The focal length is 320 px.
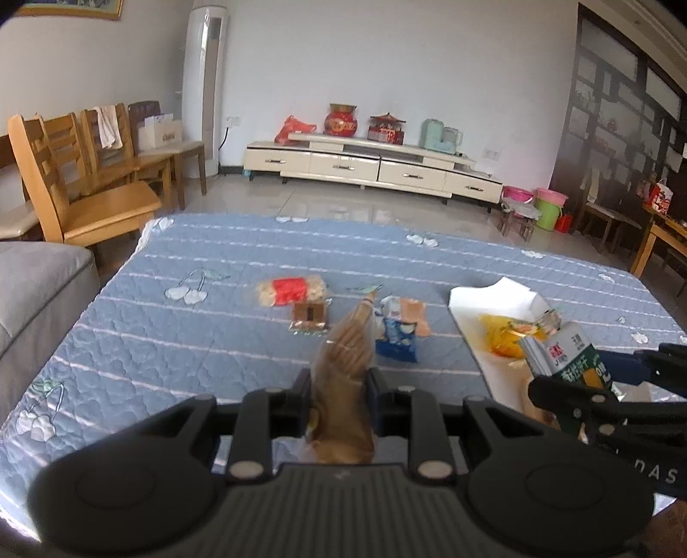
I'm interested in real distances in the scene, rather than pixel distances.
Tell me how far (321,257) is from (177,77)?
2486 mm

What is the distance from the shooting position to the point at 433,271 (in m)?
0.51

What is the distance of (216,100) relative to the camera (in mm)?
2087

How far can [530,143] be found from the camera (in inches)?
90.48

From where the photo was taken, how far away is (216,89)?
2017 millimetres

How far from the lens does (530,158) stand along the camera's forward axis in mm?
2389

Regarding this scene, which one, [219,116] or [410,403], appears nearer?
[410,403]

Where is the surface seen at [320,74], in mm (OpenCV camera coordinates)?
(-166, -1817, 2078)

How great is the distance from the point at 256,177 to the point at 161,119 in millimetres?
1075

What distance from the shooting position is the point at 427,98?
217.0 centimetres

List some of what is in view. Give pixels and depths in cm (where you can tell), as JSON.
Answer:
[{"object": "grey sofa", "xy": [30, 292]}, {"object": "low cabinet", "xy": [369, 165], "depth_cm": 235.7}, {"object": "blue quilt", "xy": [150, 326], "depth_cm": 33.0}, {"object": "blue cookie pack", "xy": [397, 341], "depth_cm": 33.2}, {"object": "red-labelled cracker pack", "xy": [292, 290], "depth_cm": 39.1}, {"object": "brown wafer pack", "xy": [309, 316], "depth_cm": 36.6}]

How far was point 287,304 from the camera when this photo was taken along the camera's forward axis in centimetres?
39.3

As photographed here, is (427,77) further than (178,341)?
Yes

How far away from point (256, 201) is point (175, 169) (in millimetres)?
621

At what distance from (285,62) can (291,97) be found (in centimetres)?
32.1

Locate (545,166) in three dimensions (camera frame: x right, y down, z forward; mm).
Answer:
(1939, -1309, 2412)

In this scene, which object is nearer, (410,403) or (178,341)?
(410,403)

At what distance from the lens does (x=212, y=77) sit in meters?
1.90
